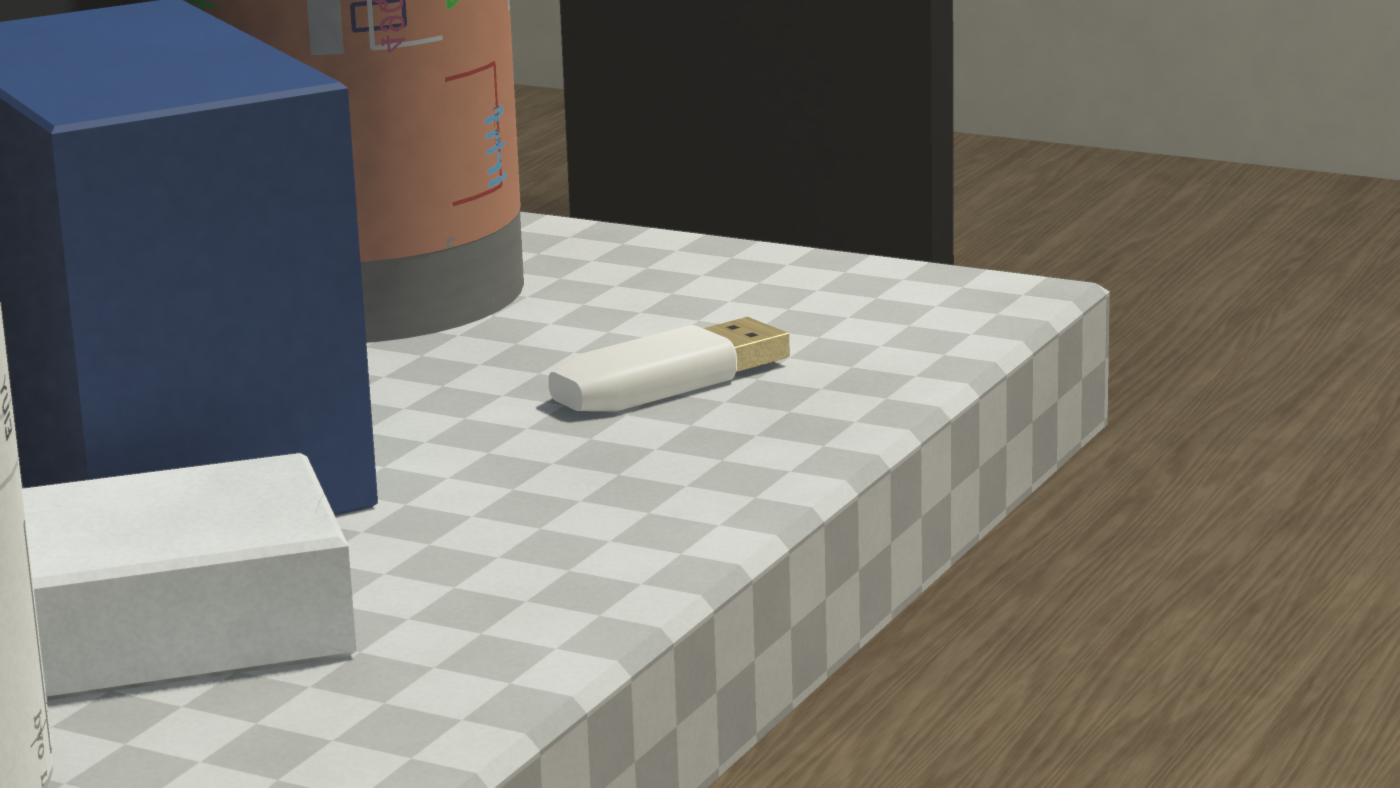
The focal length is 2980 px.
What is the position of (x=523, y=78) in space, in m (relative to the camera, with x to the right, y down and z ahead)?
(-0.242, -0.432, 4.089)

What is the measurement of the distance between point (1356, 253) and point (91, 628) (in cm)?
298.2

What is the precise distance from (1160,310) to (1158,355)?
0.142 meters

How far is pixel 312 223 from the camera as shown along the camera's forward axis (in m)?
0.435

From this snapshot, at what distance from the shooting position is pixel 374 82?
1.681 feet

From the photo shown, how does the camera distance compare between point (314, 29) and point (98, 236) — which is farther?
point (314, 29)

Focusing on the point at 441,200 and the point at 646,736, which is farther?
the point at 441,200

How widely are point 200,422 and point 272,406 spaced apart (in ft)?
0.037

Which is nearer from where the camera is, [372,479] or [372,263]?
[372,479]

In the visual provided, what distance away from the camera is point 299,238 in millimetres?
434

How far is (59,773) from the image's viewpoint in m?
0.373

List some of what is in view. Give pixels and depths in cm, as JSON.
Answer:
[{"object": "plug", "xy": [665, 364], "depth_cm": 49.2}]

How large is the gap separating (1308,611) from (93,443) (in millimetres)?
2038

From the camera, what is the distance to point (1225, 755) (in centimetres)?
214.7

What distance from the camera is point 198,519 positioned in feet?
1.327

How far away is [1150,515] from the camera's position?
8.448 ft

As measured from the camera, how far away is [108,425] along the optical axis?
428mm

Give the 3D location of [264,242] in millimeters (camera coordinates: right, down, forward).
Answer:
(-63, -22, 432)
